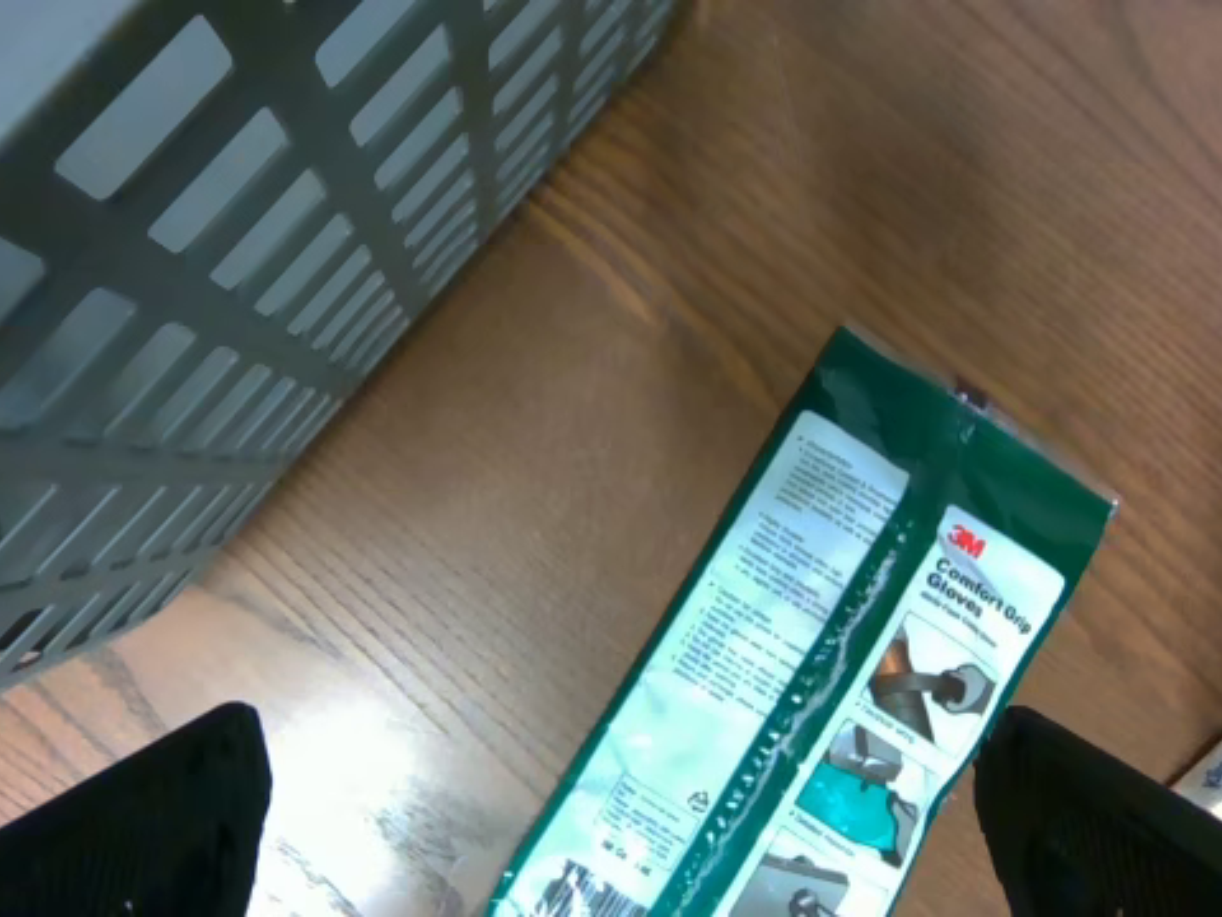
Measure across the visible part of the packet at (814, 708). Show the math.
Actual size ~ 12.8 cm
Endpoints: (664, 617), (945, 788)
Size in pixels = sqrt((945 - 664)**2 + (788 - 617)**2) = 329 px
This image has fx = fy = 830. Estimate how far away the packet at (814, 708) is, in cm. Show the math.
Depth = focal length * actual size / size in pixels = 830 * 12.8 / 329 = 32.3 cm
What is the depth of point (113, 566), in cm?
21.3
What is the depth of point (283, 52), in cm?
11.7
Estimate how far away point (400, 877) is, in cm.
32.0
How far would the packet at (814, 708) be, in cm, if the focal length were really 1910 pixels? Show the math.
Depth = focal length * actual size / size in pixels = 1910 * 12.8 / 329 = 74.3 cm
